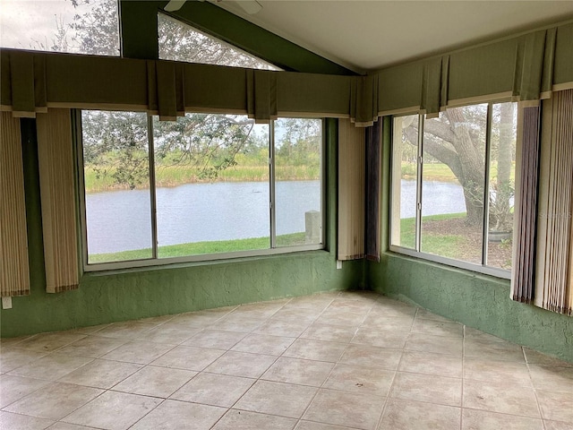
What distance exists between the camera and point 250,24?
16.7ft

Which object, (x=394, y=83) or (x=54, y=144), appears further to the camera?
(x=394, y=83)

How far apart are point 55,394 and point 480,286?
3.69 m

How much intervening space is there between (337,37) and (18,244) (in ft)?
12.3

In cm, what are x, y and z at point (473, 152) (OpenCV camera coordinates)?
(182, -61, 450)

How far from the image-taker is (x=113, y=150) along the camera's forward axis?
466cm

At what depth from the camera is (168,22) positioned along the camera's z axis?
4.75m

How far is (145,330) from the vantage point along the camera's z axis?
14.8 ft

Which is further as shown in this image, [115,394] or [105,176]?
[105,176]

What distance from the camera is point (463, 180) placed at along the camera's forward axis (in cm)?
463

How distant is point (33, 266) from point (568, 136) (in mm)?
4771

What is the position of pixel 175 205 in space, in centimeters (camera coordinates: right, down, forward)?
(-120, -10, 498)

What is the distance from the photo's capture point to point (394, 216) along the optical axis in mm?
5621

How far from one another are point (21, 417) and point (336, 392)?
2.07 metres

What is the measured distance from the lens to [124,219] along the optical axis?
4.77 metres

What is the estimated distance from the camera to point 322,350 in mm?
3973

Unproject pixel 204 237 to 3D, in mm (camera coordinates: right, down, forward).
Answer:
(-923, 257, 5188)

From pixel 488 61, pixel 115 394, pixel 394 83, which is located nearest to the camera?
pixel 115 394

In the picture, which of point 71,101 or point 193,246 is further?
point 193,246

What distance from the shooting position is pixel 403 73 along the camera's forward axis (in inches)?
195

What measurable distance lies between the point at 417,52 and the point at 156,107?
2.70 meters

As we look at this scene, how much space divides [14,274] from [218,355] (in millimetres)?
2065

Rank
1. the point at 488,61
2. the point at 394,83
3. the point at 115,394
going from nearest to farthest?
the point at 115,394 → the point at 488,61 → the point at 394,83
